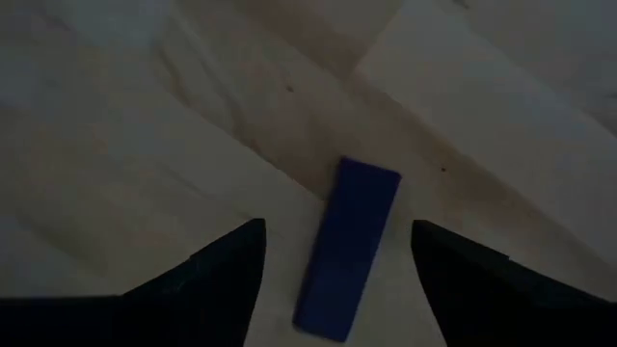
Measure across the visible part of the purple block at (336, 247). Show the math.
Actual span ≈ 2.6 cm
Edge pixels: (315, 241), (373, 259)
Span in pixels = √((373 - 315)² + (259 - 241)²) = 61 px
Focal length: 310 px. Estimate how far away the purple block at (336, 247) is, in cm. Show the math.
Distance = focal length · actual span / span in pixels = 310 · 2.6 / 61 = 13.2 cm
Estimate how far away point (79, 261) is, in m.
0.153
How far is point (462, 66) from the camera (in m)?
0.130
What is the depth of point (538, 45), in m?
0.127
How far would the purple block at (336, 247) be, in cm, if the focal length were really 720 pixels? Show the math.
Distance = focal length · actual span / span in pixels = 720 · 2.6 / 61 = 30.7 cm
